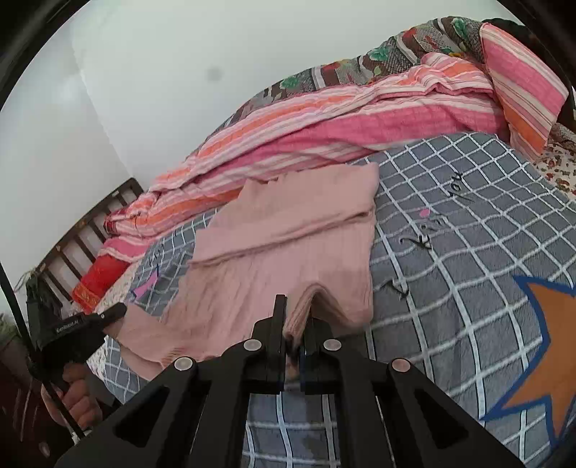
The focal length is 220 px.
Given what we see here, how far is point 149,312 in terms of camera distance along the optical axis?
0.364m

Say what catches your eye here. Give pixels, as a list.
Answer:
- red pillow [97,281]

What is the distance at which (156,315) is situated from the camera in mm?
346

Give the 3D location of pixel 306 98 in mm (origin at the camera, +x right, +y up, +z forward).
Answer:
(35, 366, 467)

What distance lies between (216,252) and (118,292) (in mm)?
514

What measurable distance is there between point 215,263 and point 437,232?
34.9 centimetres

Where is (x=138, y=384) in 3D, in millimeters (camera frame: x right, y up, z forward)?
(-268, -243, 257)

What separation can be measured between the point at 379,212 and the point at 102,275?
41.42 inches

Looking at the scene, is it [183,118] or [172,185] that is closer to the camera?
[172,185]

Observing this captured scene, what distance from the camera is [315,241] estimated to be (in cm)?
30.5

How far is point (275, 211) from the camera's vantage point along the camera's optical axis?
0.427m

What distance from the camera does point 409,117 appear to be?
34.9cm

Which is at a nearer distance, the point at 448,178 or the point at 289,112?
the point at 448,178

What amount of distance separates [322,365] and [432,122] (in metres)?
0.476

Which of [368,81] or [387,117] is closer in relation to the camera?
[387,117]

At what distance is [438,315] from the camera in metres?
0.143

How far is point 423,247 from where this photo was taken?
205mm

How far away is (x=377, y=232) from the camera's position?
268 mm
